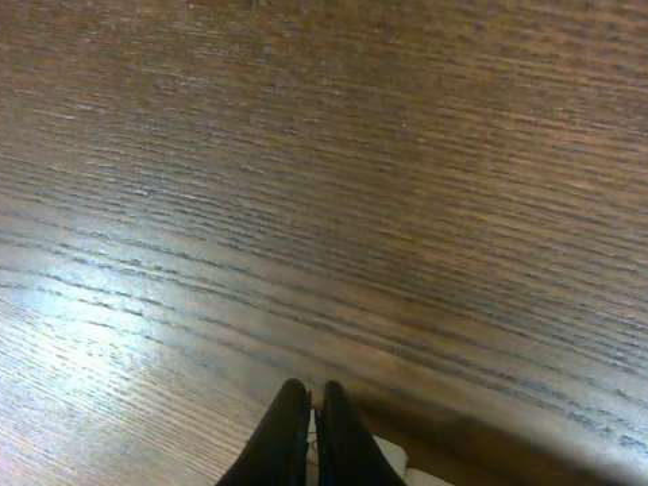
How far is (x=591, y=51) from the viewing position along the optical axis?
0.284 feet

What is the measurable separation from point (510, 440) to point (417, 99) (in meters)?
0.083

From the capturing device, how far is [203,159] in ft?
0.376

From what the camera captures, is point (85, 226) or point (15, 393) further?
point (15, 393)

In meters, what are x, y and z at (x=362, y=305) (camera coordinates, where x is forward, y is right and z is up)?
(0.110, 0.010, -0.016)

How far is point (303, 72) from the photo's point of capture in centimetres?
10.3

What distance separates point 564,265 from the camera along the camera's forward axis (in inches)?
3.75

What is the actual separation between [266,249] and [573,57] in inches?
3.14

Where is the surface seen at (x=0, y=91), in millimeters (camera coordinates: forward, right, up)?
(130, -99, 46)

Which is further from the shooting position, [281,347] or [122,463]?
[122,463]

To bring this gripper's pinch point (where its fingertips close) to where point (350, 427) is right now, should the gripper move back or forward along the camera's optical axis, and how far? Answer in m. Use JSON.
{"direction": "back", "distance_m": 0.024}

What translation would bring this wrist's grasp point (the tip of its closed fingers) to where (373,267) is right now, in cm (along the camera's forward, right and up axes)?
(1.2, 1.5, 2.8)

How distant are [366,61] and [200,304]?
7.8 centimetres

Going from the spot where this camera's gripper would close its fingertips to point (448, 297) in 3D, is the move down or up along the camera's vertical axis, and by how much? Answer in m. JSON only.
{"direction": "up", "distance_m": 0.022}

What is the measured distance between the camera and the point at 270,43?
4.08 inches

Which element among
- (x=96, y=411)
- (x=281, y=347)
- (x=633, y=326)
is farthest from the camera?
(x=96, y=411)

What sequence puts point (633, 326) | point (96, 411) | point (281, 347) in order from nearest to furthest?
point (633, 326) → point (281, 347) → point (96, 411)

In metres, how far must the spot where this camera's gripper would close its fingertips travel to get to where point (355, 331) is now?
0.023

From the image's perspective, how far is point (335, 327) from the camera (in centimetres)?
11.3

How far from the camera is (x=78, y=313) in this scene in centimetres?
13.7

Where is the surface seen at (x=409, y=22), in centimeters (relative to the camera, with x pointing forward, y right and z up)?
(9.4, 1.8, 4.8)

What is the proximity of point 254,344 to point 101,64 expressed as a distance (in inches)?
3.47

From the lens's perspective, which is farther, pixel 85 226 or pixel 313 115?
pixel 85 226

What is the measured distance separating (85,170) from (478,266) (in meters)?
0.111

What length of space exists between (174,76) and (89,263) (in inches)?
2.48

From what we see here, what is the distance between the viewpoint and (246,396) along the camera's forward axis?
4.93 inches

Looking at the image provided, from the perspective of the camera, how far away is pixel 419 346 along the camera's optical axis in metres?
0.108
